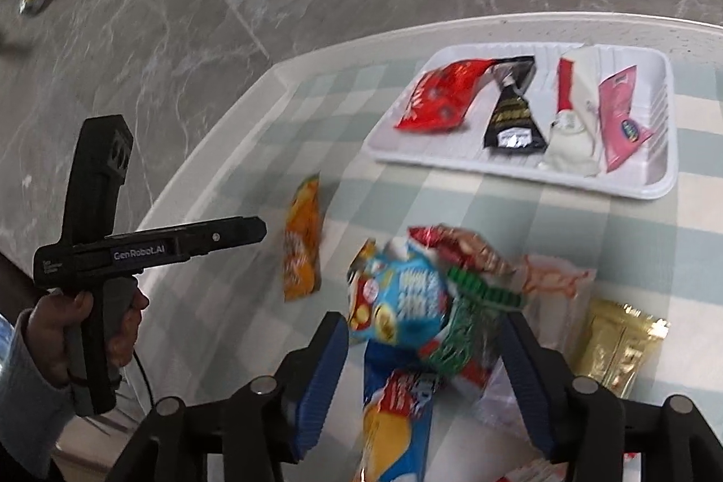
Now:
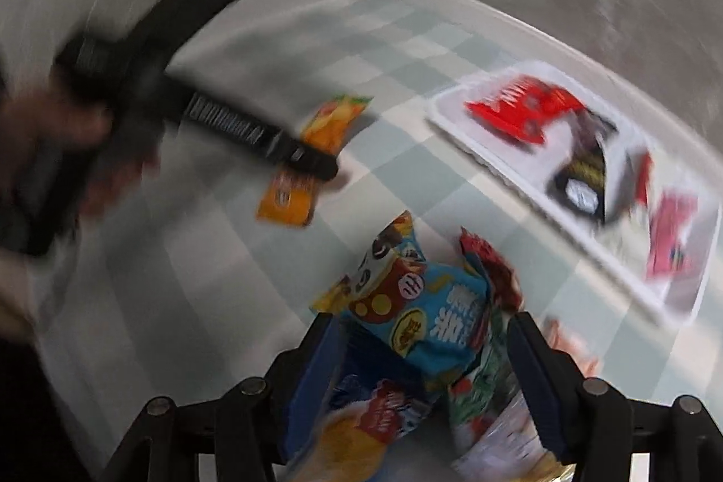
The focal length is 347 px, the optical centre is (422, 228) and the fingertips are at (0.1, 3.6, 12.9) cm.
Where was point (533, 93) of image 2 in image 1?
[431, 85]
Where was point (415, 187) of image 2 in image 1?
[384, 215]
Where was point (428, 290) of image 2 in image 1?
[382, 287]
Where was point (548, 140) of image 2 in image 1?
[473, 111]
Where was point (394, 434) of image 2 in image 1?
[412, 407]
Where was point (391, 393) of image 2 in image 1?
[402, 376]
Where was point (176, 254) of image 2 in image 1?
[244, 355]
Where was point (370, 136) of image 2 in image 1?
[340, 198]
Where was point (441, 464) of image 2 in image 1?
[473, 422]
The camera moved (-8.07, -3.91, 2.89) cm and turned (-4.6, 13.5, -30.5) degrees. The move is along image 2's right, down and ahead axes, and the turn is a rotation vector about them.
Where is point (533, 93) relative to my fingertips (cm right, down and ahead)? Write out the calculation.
Same point in image 1: (431, 85)
Lens distortion: large, but it has little effect on this depth
Corrected for the turn = (431, 85) rotated by (4.6, -13.5, 30.5) degrees = (433, 57)
Shift in x = 433 - 533 = -100 px
Pixels from centre = 433 - 422 = 11 px
Depth = (focal length * move right - pixels from centre * move ahead) / shift = (347 * (-8.07) - 11 * 2.89) / (-100) = (-2800.29 - 31.79) / (-100) = -2832.08 / (-100) = 28.3 cm
Right of the camera ≈ 9.9 cm
Down from the camera ≈ -12.1 cm
Offset = (right, down, depth) - fingertips = (9.9, -12.1, 28.3) - (0.1, 3.6, 12.9) = (9.8, -15.7, 15.4) cm
Would the fingertips close on that exact spot? no
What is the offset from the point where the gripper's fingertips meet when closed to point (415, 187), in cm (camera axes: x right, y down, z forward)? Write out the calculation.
Same point in image 1: (384, 215)
Lens distortion: small
Corrected for the turn = (384, 215) rotated by (4.6, -13.5, 30.5) degrees = (321, 146)
Shift in x = 321 - 415 = -94 px
Pixels from centre = 321 - 422 = -101 px
Depth = (focal length * move right - pixels from centre * move ahead) / shift = (347 * (-8.07) - (-101) * 2.89) / (-94) = (-2800.29 - (-291.89)) / (-94) = -2508.4 / (-94) = 26.7 cm
Right of the camera = (x - centre x) * depth / focal length = (415 - 422) * 26.7 / 347 = -0.5 cm
Down from the camera = (y - centre y) * depth / focal length = (187 - 228) * 26.7 / 347 = -3.2 cm
Offset = (right, down, depth) - fingertips = (-0.5, -3.2, 26.7) - (0.1, 3.6, 12.9) = (-0.6, -6.8, 13.8) cm
Would the fingertips close on that exact spot? no
